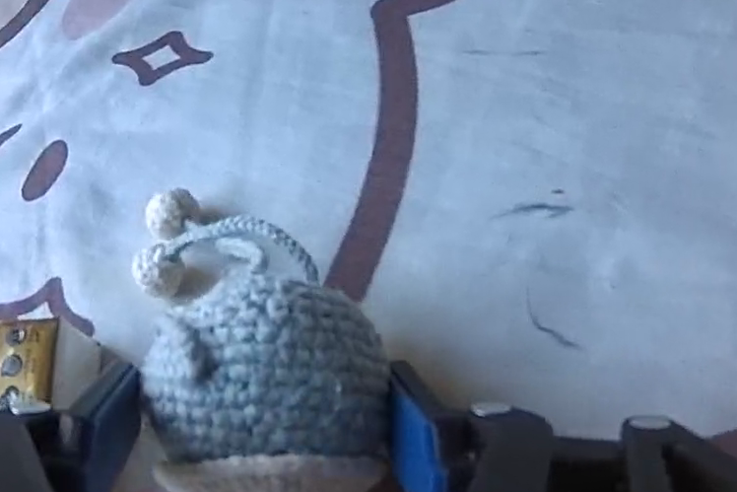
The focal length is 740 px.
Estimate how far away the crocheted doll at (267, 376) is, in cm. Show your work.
Physical size ~ 4.3 cm
Endpoints: (143, 386), (388, 367)
Size in pixels = sqrt((388 - 143)**2 + (386 - 367)**2) = 246 px
Depth = focal length * physical size / size in pixels = 740 * 4.3 / 246 = 12.9 cm
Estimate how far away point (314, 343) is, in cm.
12.3
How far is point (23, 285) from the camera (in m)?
0.215
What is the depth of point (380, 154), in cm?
21.3
